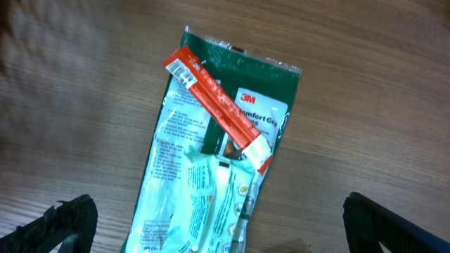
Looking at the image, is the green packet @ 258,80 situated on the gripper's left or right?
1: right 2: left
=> 1
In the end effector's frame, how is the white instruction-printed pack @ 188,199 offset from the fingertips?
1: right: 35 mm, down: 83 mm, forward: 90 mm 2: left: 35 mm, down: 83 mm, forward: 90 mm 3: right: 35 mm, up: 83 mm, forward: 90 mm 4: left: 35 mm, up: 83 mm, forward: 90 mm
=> 2
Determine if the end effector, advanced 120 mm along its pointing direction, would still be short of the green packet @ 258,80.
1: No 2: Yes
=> 2
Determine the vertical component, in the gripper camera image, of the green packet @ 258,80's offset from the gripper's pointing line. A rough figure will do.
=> Up: 6 mm
